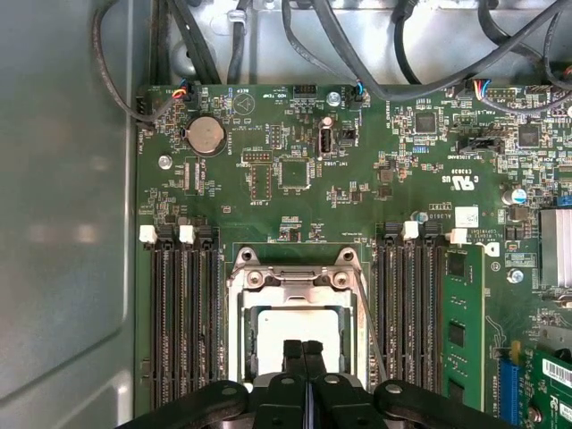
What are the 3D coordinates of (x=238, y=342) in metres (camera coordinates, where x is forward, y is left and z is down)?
(0.193, 0.025, 0.068)

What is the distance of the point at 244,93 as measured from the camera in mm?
199

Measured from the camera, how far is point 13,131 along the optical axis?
114mm

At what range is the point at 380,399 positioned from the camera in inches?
4.12

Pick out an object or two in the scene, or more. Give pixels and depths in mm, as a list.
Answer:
- lever (368, 325): 193 mm
- cover (295, 293): 189 mm
- cpu (300, 323): 187 mm

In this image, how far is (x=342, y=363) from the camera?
189mm

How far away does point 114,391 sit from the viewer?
185mm

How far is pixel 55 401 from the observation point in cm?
13.3

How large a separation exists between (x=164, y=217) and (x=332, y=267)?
3.80 inches

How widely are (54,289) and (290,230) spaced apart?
11.3cm

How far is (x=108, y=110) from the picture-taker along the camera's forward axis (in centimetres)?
17.3

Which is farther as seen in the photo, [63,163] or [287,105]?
[287,105]

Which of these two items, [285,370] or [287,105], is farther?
[287,105]

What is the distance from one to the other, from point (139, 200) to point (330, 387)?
0.474 ft

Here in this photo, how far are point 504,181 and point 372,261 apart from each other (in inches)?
3.41

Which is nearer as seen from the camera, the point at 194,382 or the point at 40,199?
the point at 40,199

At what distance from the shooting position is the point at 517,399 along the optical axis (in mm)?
182

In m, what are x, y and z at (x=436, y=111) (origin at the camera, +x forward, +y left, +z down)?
(0.198, -0.086, -0.060)
